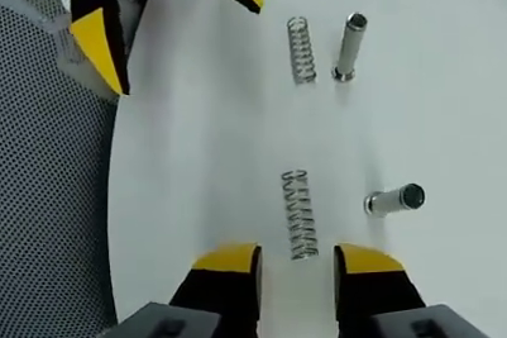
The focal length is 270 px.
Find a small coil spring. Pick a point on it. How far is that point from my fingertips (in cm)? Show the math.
Where the fingertips would meet: at (295, 254), depth ≈ 12.5 cm
Small coil spring: at (296, 180), depth ≈ 16.1 cm
Ahead = object depth - fingertip depth = 16.1 - 12.5 = 3.6 cm
Right of the fingertips ≈ 0.1 cm
Down from the fingertips ≈ -3.2 cm
Total distance = √(ahead² + right² + down²) = √(3.6² + 0.1² + (-3.2)²) = 4.8 cm
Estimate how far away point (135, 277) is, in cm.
14.0
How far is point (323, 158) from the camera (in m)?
0.166
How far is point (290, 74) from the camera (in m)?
0.188
